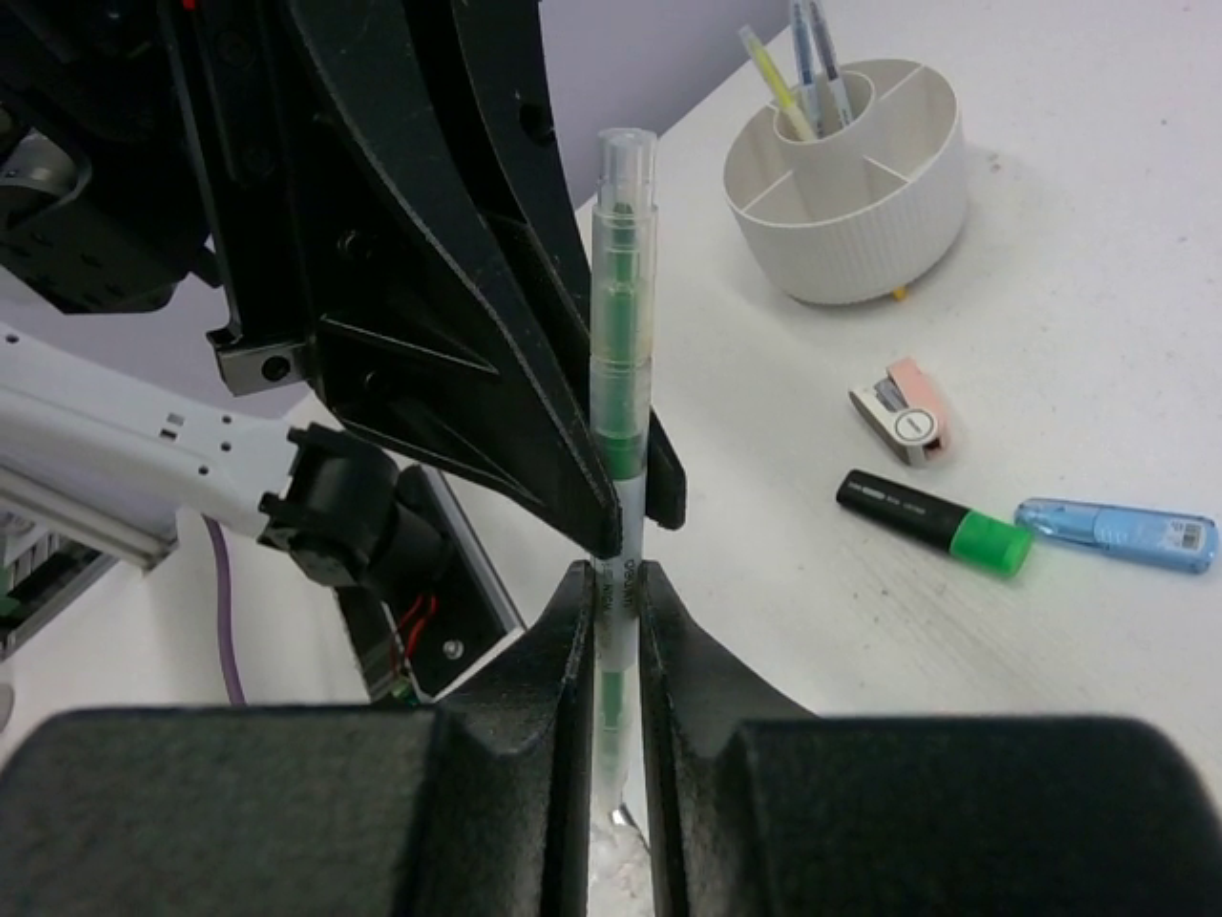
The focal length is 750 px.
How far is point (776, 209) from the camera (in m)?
0.482
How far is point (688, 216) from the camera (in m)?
0.646
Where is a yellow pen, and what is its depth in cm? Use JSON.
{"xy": [766, 65], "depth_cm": 45.4}
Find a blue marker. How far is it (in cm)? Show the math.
Location: (1142, 535)
Edges: (1112, 555), (1120, 506)
Apparent size = √((1120 − 1112)² + (555 − 506)²) = 50 px
Real size ≈ 2.5 cm
Depth = focal length × real size ÷ apparent size = 750 × 2.5 ÷ 50 = 37.5 cm
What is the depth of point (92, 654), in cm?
71.9
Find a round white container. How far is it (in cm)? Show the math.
Location: (867, 176)
Edges: (823, 111), (908, 282)
Apparent size = √((908 − 823)² + (282 − 111)²) = 191 px
Real size ≈ 12.1 cm
Depth = focal length × real size ÷ apparent size = 750 × 12.1 ÷ 191 = 47.5 cm
